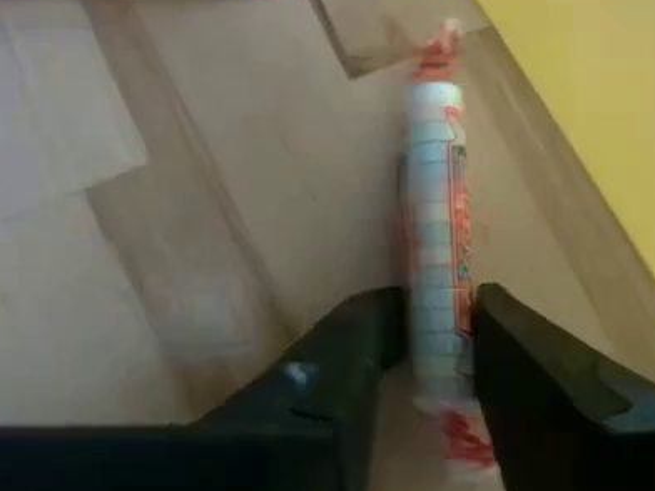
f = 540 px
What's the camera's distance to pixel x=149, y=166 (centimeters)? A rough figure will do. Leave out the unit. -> 10
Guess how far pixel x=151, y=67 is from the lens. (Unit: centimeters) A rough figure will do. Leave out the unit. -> 10
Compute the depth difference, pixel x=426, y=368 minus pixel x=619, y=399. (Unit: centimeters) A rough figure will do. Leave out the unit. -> 3
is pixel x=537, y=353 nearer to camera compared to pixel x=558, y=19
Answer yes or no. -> Yes.
